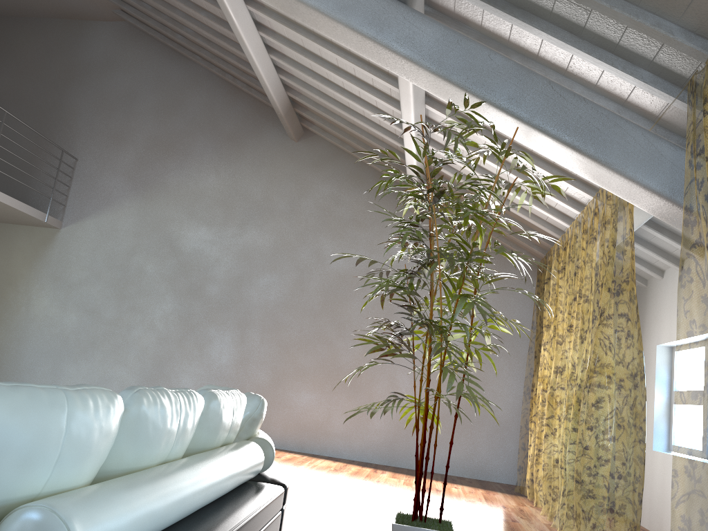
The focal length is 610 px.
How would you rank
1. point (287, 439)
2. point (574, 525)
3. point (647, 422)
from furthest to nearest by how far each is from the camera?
point (574, 525)
point (287, 439)
point (647, 422)

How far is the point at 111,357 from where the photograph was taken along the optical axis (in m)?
8.18

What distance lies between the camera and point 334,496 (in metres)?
4.88

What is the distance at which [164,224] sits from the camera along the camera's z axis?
8498 mm

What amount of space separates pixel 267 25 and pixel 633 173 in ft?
13.6

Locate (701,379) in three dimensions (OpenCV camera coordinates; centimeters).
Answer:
(511, 168, 901)

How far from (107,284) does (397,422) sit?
14.3 ft

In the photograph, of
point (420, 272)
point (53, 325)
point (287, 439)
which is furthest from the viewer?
point (53, 325)

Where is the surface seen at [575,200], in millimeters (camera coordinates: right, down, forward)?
(1966, -580, 5439)

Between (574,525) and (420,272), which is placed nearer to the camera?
(420,272)

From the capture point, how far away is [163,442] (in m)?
1.35

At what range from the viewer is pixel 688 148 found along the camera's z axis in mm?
7106

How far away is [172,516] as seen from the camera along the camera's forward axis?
47.8 inches

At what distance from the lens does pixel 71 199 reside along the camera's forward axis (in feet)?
28.7

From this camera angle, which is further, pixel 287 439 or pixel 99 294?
pixel 99 294

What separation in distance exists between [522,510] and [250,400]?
13.4ft

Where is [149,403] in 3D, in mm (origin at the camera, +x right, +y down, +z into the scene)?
(-426, 288, 1279)

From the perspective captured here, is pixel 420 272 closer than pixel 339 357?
Yes

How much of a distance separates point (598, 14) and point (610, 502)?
10.4m

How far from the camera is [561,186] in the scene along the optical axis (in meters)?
5.36

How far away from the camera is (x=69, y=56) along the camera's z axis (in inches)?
365

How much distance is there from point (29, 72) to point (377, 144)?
5.81 meters

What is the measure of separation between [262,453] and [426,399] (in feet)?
4.10
